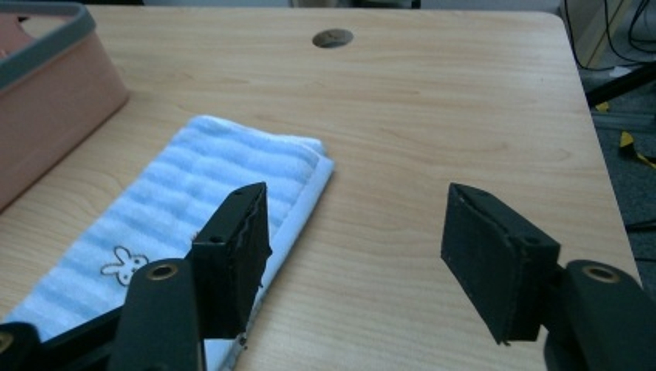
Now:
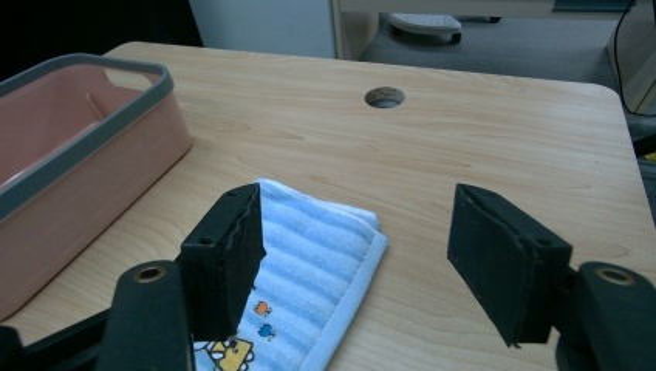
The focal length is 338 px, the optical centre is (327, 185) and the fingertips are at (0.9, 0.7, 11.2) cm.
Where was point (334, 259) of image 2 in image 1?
[277, 185]
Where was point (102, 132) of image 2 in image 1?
[8, 69]
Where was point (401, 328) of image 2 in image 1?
[349, 245]
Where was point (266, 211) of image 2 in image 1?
[205, 147]
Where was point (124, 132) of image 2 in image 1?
[37, 73]
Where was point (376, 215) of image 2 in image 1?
[322, 142]
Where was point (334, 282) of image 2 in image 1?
[277, 205]
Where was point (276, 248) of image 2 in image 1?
[215, 180]
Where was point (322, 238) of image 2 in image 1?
[264, 167]
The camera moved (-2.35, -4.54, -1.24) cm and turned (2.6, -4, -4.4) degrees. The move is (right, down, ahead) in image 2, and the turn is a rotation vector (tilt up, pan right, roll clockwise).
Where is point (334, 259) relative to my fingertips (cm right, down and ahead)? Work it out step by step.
In image 1: (277, 185)
Lens distortion: small
With the camera's turn undone = (277, 185) rotated by (-2.6, 4, 4.4) degrees = (300, 197)
Disparity in y = 197 - 259 = -62 px
Pixels from centre = 197 - 185 = 12 px
Depth = (focal length × move down - pixels from centre × move ahead) / disparity = (338 × (-4.54) - 12 × (-1.24)) / (-62) = (-1534.52 - (-14.88)) / (-62) = -1519.64 / (-62) = 24.5 cm
Right of the camera = (x - centre x) × depth / focal length = (334 - 327) × 24.5 / 338 = 0.5 cm
Down from the camera = (y - centre y) × depth / focal length = (259 - 185) × 24.5 / 338 = 5.4 cm
From the fingertips = (right, down, depth) - fingertips = (0.5, 5.4, 24.5) - (0.9, 0.7, 11.2) = (-0.4, 4.7, 13.3) cm
Would closing now pinch that exact spot? no
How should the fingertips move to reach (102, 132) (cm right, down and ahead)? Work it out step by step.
In image 1: (8, 69)
Lens distortion: small
With the camera's turn undone = (8, 69) rotated by (-2.6, 4, 4.4) degrees = (63, 71)
Disparity in y = 71 - 132 = -61 px
Pixels from centre = 71 - 185 = -114 px
Depth = (focal length × move down - pixels from centre × move ahead) / disparity = (338 × (-4.54) - (-114) × (-1.24)) / (-61) = (-1534.52 - 141.36) / (-61) = -1675.88 / (-61) = 27.5 cm
Right of the camera ≈ -18.5 cm
Down from the camera ≈ -4.3 cm
From the fingertips = (right, down, depth) - fingertips = (-18.5, -4.3, 27.5) - (0.9, 0.7, 11.2) = (-19.4, -5.0, 16.3) cm
Would closing now pinch that exact spot? no
